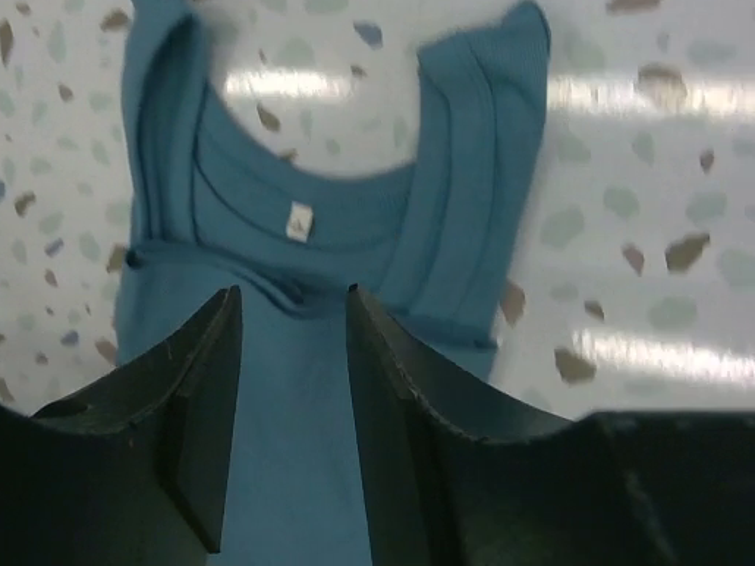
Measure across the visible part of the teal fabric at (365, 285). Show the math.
Real size ≈ 19.6 cm
Endpoints: (123, 268), (499, 295)
Size in the image = √((499 - 123)² + (295 - 268)²) = 377 px
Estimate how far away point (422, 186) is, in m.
0.268
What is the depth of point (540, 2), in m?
0.247
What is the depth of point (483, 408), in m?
0.074
